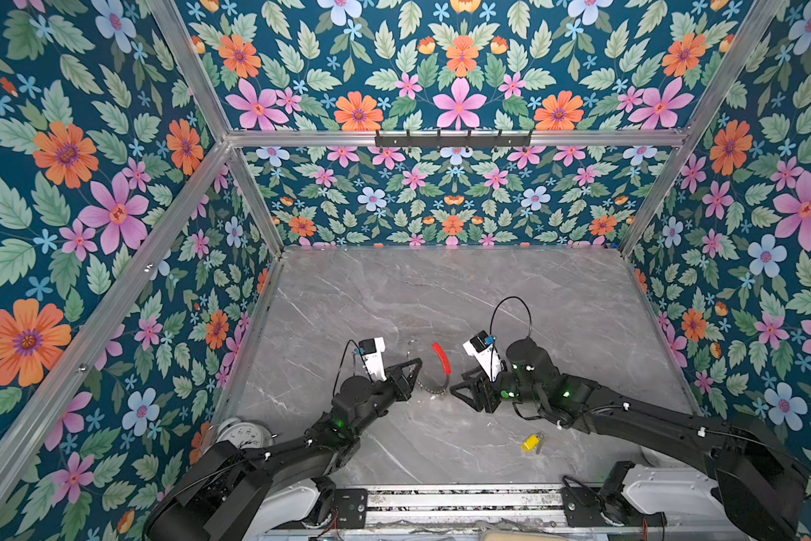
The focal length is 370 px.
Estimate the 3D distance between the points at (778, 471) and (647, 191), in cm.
85.1
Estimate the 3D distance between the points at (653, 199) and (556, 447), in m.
0.770
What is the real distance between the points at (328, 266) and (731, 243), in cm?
108.5
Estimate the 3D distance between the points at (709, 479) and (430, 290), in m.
0.774
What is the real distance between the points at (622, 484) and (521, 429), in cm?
25.3
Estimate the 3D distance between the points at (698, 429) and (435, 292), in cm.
74.8
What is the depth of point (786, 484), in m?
0.436
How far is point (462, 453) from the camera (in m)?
0.832
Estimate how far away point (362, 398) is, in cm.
64.1
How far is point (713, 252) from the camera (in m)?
0.894
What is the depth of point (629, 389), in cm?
92.1
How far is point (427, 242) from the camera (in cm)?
124.7
